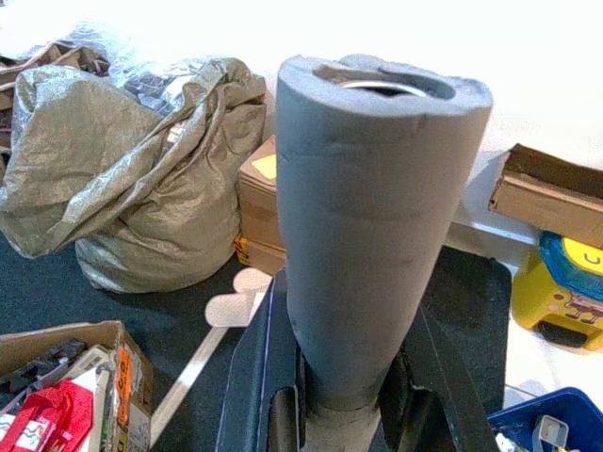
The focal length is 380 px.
Not the pixel distance, the real one: how far is the point at 310,409 from the point at 324,382?
Around 1.0 centimetres
Tell me how far into the scene the point at 560,362 sits, measured from the camera.
Around 87.1 centimetres
Distance of the point at 204,290 from camera < 200 centimetres?
Yes
For this image, determine the depth of the point at 324,382.
Around 7.1 centimetres
Give me the depth of the point at 310,409.
Around 7.7 centimetres
